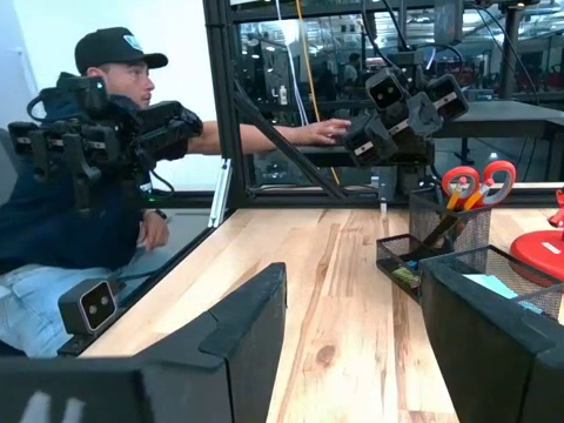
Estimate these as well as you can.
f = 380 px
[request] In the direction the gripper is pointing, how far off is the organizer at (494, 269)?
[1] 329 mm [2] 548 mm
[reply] 1
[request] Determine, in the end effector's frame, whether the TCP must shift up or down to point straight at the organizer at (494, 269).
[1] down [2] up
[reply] 1
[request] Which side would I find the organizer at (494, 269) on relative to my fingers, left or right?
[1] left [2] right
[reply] 2
